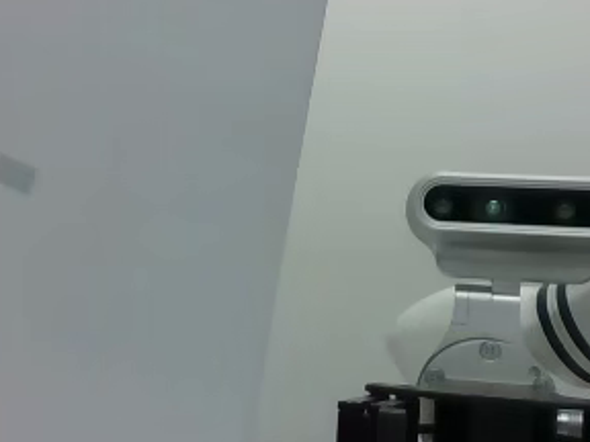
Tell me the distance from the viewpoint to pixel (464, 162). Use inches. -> 72.8 inches
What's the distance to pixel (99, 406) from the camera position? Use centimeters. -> 89.7 centimeters
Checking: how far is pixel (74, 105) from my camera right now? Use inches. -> 35.2 inches
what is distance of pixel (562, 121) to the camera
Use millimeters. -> 1835 millimeters
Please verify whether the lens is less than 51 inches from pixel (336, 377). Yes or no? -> no
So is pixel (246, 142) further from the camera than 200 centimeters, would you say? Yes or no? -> no
